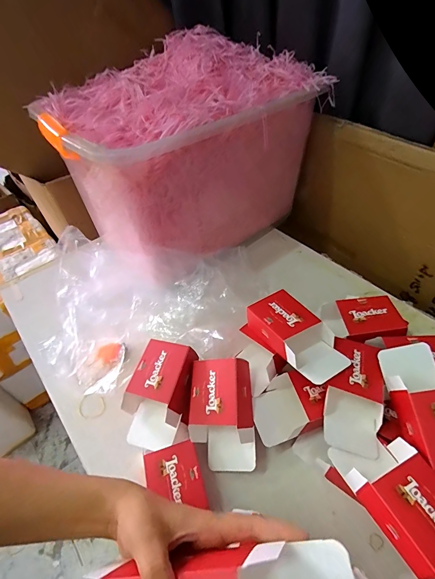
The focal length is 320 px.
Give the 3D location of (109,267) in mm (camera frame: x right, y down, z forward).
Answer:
(-240, -49, 715)

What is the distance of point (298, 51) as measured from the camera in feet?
2.539

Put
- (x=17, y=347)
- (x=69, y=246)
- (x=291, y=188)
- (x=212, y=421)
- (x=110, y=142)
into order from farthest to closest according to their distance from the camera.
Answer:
(x=17, y=347)
(x=291, y=188)
(x=69, y=246)
(x=110, y=142)
(x=212, y=421)

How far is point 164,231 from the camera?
2.121 feet

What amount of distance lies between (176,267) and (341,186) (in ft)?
1.597

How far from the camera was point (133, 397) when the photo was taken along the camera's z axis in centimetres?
51.3

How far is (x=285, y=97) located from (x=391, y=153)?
277 mm

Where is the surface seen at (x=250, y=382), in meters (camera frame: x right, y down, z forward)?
(0.057, 0.159, 0.547)

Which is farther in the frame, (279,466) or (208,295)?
(208,295)

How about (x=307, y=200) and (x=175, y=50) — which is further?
(x=307, y=200)

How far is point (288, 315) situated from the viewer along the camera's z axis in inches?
20.48

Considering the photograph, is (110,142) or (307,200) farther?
(307,200)

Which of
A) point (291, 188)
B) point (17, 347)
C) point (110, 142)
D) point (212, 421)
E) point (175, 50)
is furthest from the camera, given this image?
point (17, 347)

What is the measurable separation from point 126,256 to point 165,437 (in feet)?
1.245

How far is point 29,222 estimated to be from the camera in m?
1.224

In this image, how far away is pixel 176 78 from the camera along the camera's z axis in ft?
2.173

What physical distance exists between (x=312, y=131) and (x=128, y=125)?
1.488ft

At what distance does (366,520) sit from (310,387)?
0.191 metres

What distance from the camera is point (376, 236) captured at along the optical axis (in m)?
0.875

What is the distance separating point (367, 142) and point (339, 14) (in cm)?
25.9

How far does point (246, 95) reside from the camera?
2.071 ft

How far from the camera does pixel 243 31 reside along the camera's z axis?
84.9cm

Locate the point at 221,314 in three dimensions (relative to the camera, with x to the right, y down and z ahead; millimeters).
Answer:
(7, 53, 667)
